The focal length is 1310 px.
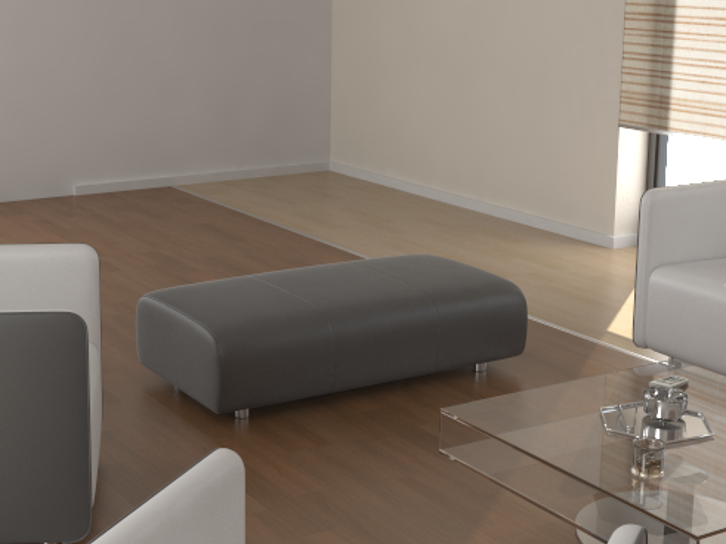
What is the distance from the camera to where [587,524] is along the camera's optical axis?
3.22 m

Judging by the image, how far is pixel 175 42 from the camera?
8208 mm

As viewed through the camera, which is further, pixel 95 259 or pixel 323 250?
pixel 323 250

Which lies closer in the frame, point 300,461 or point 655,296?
point 300,461

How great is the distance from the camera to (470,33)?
764 centimetres

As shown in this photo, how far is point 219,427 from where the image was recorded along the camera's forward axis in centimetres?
428

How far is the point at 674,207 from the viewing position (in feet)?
16.3

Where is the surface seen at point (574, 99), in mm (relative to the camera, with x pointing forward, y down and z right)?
(7010, -913, 1112)

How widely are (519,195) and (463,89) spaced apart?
763 mm

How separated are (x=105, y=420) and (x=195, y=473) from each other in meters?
2.14

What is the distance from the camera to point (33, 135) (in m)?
7.81

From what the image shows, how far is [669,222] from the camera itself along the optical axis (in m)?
4.97

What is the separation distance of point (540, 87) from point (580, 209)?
27.7 inches

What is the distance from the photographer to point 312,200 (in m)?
8.01

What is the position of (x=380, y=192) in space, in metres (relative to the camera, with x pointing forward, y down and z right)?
(8.29, -0.50, 0.11)

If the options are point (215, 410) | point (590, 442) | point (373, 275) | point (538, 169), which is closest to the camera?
point (590, 442)

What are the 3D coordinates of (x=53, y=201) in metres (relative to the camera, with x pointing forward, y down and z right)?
(7.83, -0.42, -1.87)

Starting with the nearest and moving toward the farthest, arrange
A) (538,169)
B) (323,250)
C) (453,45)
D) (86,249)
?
(86,249)
(323,250)
(538,169)
(453,45)

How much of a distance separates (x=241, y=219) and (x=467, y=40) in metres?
1.69

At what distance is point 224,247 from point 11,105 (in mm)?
1894

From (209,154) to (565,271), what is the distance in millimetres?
2983

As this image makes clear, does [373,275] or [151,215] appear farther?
[151,215]

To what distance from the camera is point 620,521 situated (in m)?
3.12
